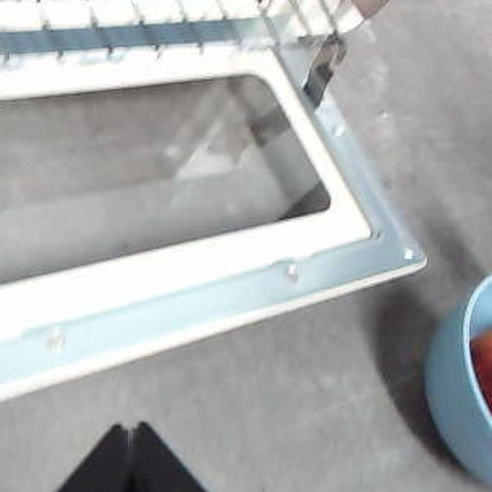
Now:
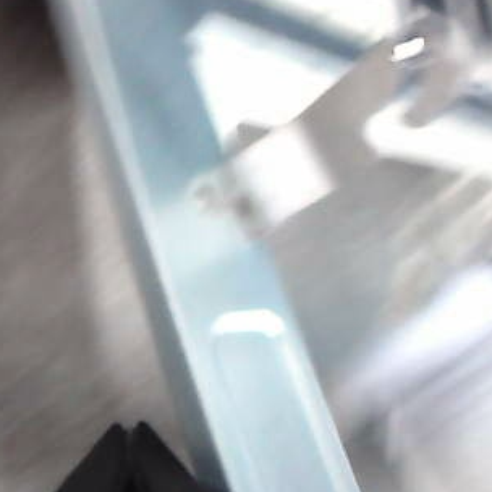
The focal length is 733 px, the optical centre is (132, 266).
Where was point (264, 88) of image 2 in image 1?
out of view
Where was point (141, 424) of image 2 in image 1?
on the gripper
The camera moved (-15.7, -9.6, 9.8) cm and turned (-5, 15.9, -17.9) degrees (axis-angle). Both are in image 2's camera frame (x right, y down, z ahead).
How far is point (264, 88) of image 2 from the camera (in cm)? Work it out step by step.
In image 1: out of view, so can't triangulate
Depth by eye ≈ 20.2 cm
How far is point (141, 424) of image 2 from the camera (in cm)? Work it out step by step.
In image 1: it moves with the camera, so can't triangulate
Depth by eye ≈ 11.9 cm
